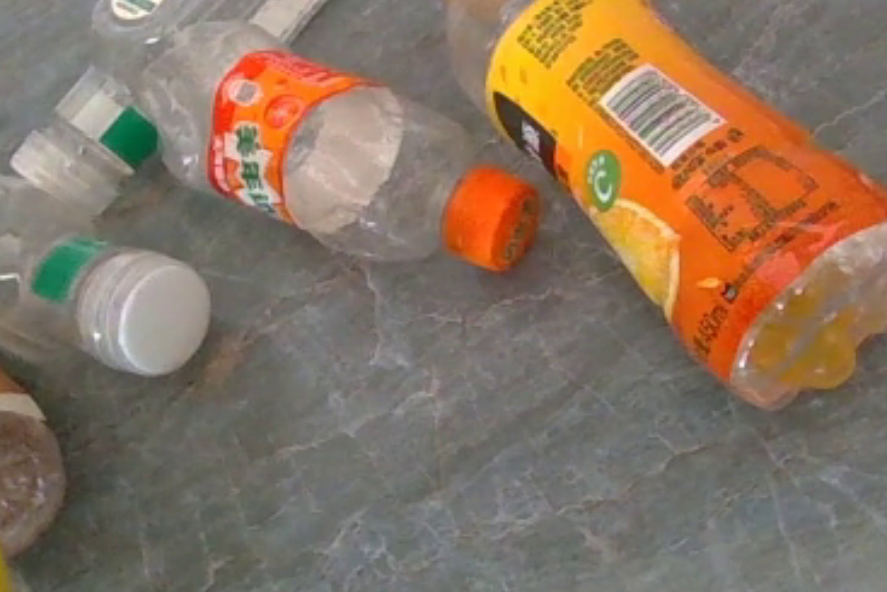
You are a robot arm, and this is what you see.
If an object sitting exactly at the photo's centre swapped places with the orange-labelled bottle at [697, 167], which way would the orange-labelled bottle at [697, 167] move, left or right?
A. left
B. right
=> A. left
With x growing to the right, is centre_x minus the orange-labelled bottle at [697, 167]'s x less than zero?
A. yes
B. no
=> A. yes
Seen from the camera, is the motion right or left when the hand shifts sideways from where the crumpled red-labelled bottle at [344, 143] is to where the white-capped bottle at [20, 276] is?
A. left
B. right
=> A. left
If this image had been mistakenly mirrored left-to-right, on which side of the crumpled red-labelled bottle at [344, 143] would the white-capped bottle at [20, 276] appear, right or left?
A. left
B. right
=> B. right
